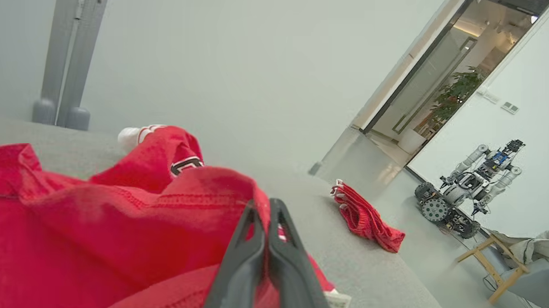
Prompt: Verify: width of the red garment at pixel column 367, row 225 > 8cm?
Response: no

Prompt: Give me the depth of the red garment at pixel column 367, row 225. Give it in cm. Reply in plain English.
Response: Seen from the camera, the red garment at pixel column 367, row 225 lies at a depth of 52.4cm.

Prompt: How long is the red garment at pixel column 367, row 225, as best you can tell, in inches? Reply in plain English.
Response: At its longest, the red garment at pixel column 367, row 225 measures roughly 7.3in.

